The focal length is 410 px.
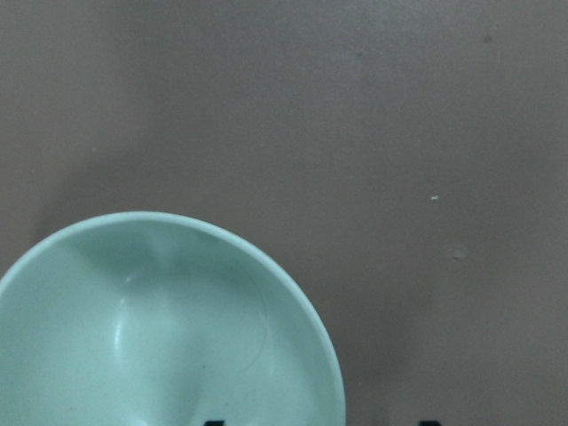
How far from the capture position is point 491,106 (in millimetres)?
176

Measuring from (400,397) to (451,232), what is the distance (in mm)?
80

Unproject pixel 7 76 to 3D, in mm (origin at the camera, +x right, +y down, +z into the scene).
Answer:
(-131, -64, 192)

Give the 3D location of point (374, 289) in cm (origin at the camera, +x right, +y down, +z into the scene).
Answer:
(4.0, 3.5, 18.6)

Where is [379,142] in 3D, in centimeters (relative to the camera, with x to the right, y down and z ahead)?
(4.2, -3.1, 18.1)

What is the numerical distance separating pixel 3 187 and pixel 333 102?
162 millimetres

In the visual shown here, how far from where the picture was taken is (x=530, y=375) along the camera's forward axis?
0.184m

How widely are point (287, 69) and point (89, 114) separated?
0.094 m

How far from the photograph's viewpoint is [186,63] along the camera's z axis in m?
0.185

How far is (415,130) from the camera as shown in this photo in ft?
0.587

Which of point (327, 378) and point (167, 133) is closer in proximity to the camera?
point (327, 378)

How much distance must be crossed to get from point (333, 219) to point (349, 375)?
0.073 m

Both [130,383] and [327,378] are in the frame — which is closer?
[327,378]

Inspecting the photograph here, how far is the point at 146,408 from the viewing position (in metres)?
0.194

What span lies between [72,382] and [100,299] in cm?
3.7

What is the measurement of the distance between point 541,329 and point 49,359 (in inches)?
8.40

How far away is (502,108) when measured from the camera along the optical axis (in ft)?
0.575

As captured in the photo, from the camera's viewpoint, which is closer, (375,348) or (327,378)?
(327,378)

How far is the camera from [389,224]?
184mm

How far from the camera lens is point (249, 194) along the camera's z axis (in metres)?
0.188

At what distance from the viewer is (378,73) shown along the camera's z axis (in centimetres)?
17.8
